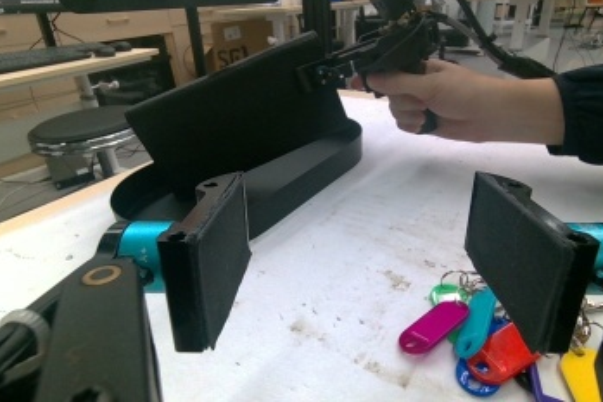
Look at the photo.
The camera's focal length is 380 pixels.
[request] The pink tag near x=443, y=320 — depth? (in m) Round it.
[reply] ~0.21 metres
